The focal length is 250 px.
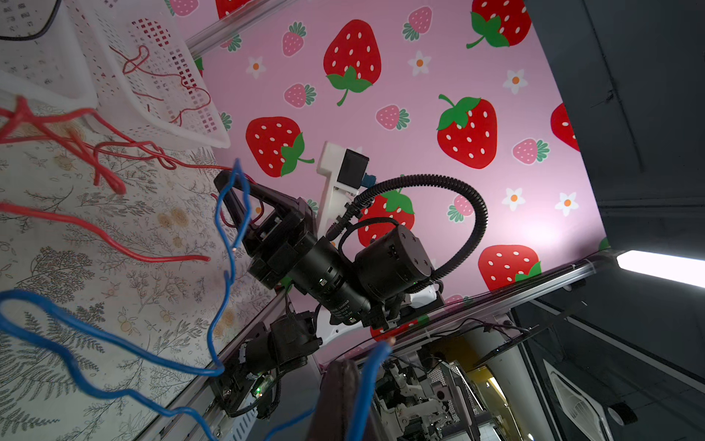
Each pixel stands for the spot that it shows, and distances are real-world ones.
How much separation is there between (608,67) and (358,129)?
8.906 ft

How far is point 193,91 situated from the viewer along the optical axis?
548 mm

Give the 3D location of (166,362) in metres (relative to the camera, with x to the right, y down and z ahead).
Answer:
(-0.239, 0.171, 0.303)

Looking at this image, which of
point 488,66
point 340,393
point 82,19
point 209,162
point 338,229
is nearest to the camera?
point 340,393

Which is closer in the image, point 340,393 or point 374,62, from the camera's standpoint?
point 340,393

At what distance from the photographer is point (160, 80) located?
534mm

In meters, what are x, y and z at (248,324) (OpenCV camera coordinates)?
(-0.230, 0.216, 0.530)

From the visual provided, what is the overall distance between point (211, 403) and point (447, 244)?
74.8cm

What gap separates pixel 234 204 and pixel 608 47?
316.8 cm

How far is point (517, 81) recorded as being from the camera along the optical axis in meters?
0.712

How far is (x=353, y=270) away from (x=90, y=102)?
322 mm

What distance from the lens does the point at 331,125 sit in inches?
29.33

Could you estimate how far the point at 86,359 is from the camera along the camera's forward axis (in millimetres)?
242

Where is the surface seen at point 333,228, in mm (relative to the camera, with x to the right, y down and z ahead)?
(-20, 9, 259)

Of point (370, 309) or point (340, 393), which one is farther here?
point (370, 309)

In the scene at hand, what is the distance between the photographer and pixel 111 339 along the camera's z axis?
262mm

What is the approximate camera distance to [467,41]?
28.19 inches

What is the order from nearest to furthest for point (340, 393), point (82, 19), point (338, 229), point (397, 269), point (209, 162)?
1. point (340, 393)
2. point (397, 269)
3. point (338, 229)
4. point (82, 19)
5. point (209, 162)

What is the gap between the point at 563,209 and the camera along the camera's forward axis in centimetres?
72.9

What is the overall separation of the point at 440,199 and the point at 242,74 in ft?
2.257

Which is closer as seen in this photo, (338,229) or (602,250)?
(338,229)

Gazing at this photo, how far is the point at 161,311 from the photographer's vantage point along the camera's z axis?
34.5 centimetres

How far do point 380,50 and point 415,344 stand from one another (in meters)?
0.811
